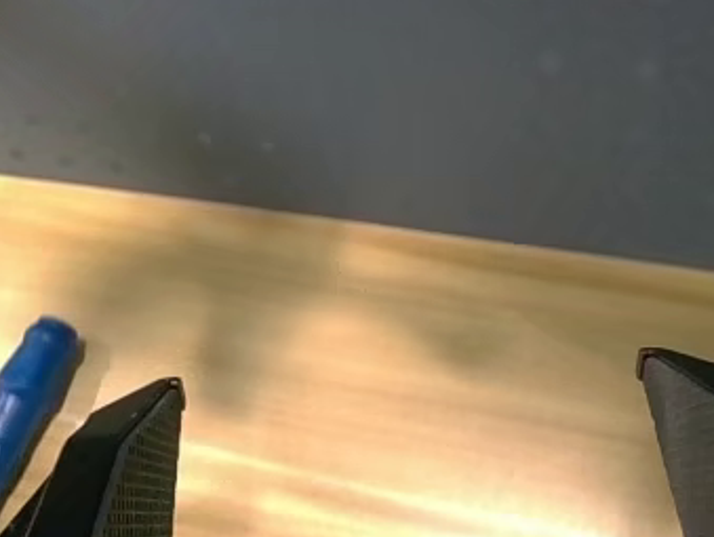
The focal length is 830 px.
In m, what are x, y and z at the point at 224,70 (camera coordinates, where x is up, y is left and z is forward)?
(0.060, 0.041, 0.262)

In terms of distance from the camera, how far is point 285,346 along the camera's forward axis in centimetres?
31.7

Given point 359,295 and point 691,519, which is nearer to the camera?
point 691,519

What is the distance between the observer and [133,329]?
0.32 meters

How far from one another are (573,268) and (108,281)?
0.18m

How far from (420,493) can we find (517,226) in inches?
4.06

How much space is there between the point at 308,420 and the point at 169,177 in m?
0.11

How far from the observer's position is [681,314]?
29.7 centimetres

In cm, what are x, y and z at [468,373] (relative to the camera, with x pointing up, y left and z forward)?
(-3.9, -4.1, 30.2)

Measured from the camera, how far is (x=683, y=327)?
0.29 meters

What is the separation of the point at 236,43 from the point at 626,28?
109mm

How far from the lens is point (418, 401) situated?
0.981ft

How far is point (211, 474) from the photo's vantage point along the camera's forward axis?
29.2 cm

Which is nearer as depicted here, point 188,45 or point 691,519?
point 691,519

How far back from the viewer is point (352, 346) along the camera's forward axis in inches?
12.40

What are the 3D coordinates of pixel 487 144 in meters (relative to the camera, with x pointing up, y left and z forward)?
(0.039, -0.042, 0.272)

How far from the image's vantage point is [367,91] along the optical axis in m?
0.26

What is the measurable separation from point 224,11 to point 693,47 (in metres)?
0.13

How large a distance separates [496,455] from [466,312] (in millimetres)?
57

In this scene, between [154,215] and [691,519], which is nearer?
[691,519]

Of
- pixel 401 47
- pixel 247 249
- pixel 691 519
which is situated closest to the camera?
pixel 691 519

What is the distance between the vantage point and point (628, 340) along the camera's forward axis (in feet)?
0.97

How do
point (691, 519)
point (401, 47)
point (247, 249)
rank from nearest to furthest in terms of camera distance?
1. point (691, 519)
2. point (401, 47)
3. point (247, 249)
